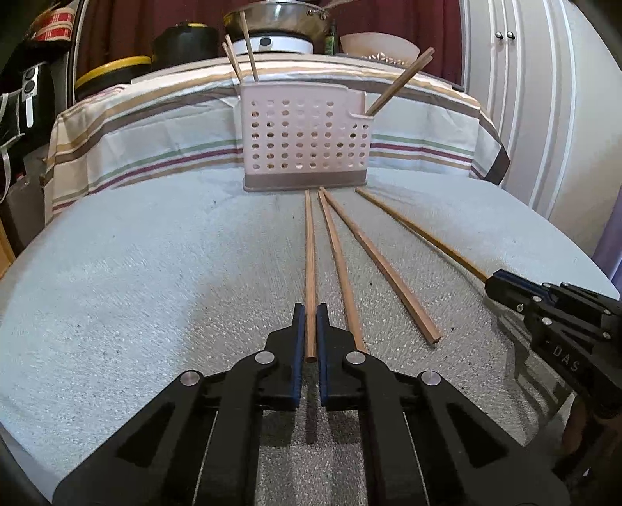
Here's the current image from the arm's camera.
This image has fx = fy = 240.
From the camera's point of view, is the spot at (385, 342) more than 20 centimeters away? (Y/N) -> N
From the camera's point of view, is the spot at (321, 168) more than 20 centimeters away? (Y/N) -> Y
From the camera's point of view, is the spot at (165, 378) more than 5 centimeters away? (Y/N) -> Y
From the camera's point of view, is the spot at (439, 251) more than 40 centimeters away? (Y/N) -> N
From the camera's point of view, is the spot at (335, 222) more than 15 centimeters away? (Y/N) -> Y
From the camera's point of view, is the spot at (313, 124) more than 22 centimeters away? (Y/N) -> Y
